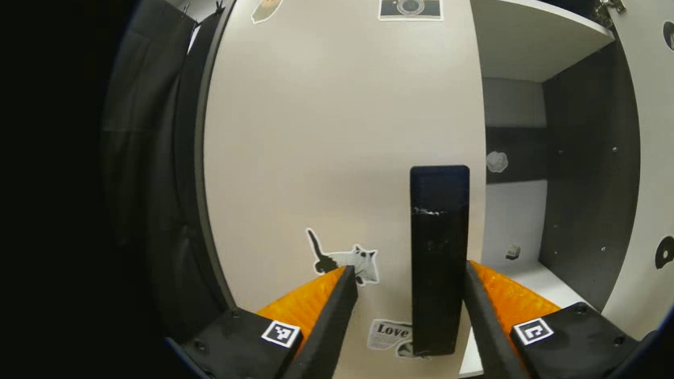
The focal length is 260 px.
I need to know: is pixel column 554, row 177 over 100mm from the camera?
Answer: yes
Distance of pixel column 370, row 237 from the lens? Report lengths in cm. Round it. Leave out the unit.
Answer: 15
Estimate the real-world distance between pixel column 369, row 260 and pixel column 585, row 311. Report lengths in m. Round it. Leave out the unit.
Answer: 0.12
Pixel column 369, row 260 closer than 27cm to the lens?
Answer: yes
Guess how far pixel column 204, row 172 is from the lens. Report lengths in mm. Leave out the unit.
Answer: 179
